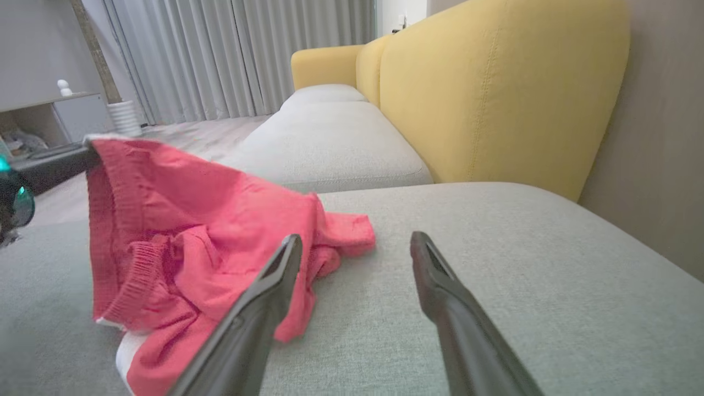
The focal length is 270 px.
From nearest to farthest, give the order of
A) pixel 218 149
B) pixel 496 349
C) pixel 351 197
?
pixel 496 349
pixel 351 197
pixel 218 149

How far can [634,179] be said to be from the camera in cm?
50.7

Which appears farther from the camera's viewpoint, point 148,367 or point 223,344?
point 148,367

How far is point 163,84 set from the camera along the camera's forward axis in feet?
10.50

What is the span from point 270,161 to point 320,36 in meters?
3.18

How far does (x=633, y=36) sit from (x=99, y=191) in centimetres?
85.1

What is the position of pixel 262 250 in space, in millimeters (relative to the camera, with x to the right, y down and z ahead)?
(-72, 24, 217)

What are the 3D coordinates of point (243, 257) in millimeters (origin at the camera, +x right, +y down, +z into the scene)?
(-89, 30, 220)

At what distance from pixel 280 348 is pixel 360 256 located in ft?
0.38

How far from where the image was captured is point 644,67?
46.6 cm

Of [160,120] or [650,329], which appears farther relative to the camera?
[160,120]

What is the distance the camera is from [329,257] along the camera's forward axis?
230mm

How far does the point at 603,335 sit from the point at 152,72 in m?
4.32

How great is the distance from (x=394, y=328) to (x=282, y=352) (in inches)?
3.25

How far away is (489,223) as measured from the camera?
0.32 metres

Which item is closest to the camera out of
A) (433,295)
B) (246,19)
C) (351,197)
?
(433,295)

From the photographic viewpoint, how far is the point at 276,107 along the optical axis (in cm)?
342.8

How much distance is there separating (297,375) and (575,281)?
0.811 feet

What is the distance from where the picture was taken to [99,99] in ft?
7.51

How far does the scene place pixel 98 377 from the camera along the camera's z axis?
0.18 m

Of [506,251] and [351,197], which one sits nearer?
[506,251]

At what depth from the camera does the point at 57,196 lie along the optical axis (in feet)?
5.08

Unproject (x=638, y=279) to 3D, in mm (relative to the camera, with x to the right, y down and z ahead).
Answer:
(264, 55, 238)
